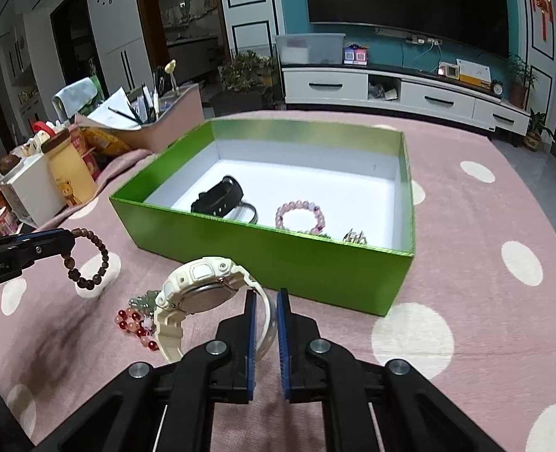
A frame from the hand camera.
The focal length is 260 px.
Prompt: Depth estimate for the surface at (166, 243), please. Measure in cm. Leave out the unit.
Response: 23.2

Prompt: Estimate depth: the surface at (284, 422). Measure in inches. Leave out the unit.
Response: 5.2

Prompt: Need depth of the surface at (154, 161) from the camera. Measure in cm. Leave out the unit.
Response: 27.6

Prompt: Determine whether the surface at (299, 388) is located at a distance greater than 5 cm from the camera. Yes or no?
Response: Yes

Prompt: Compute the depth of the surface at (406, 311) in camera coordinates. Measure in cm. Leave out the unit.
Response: 18.5

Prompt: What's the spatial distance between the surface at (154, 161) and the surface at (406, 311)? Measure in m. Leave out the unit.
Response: 0.307

